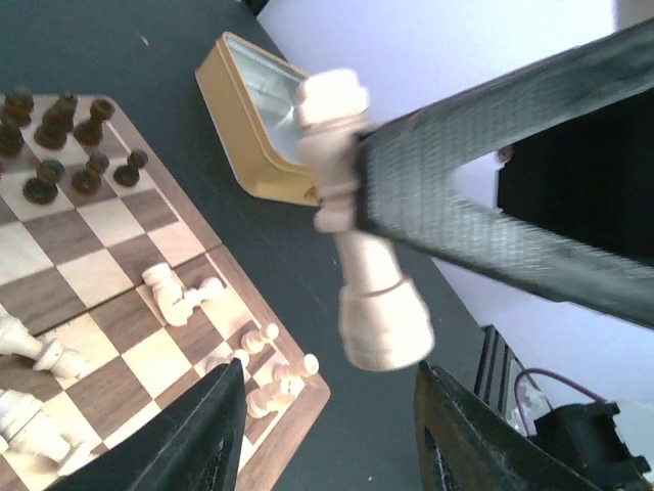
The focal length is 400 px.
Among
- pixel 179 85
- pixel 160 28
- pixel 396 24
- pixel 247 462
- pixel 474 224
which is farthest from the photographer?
pixel 396 24

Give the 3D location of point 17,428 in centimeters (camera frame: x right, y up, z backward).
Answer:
(-12.1, -7.0, -15.4)

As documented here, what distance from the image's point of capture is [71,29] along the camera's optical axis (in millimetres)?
349

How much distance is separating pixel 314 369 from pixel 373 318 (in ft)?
0.666

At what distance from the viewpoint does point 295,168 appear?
0.395 m

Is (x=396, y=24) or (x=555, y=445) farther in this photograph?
(x=396, y=24)

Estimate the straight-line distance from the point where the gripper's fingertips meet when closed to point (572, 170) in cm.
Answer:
8.1

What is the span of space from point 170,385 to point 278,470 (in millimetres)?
85

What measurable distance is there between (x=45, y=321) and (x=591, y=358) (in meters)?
0.760

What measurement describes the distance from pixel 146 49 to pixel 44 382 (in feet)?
1.180

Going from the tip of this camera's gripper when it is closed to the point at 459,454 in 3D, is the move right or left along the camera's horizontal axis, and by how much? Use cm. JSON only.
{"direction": "right", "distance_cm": 2.0}

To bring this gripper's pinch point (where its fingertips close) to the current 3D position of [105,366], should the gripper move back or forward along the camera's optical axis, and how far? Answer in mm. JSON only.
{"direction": "forward", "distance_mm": 106}

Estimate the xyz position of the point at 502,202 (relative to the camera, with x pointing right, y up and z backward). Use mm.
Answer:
(51, 13, -117)

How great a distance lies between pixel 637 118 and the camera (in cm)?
7.9

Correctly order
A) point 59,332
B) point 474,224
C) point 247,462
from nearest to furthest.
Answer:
point 474,224, point 59,332, point 247,462

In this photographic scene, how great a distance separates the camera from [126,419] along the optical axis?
0.645 ft

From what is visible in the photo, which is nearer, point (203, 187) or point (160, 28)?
point (203, 187)

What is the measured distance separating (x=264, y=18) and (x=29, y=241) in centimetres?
68.2

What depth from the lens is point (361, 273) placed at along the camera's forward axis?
0.073 meters

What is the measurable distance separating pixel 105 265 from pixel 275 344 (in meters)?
0.125

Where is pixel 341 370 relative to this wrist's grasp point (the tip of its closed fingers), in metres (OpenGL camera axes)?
(0.011, -0.079, -0.271)

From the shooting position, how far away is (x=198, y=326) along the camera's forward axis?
25.4cm

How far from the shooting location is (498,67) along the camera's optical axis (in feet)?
1.970

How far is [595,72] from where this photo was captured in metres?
0.063

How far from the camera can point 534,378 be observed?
716mm

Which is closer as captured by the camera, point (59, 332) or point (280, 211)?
point (59, 332)

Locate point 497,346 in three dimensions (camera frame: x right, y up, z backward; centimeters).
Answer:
(28.5, -16.6, -67.4)
